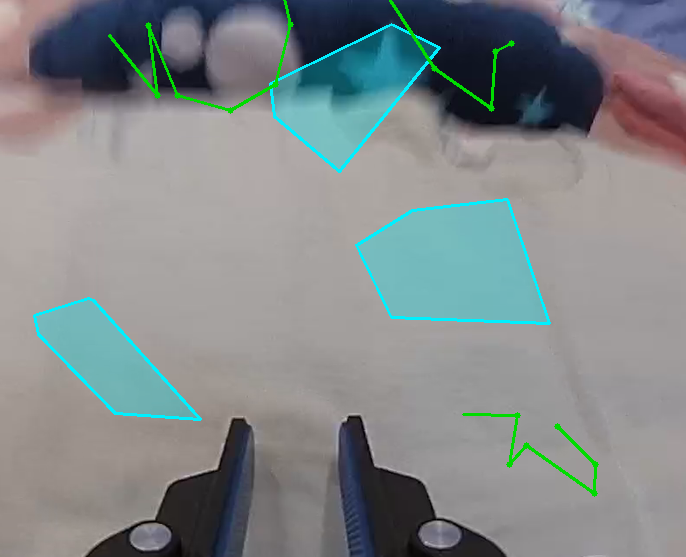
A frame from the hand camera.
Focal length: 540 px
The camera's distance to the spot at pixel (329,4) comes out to 29.9 cm.
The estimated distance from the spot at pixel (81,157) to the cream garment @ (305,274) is 11.2 cm.
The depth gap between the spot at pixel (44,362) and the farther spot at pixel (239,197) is 6.9 cm.
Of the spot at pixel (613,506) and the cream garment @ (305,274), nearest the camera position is the spot at pixel (613,506).
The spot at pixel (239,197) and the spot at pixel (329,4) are 17.4 cm apart.
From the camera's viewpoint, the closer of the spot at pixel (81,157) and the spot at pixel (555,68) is the spot at pixel (81,157).
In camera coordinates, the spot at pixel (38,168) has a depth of 19.1 cm.
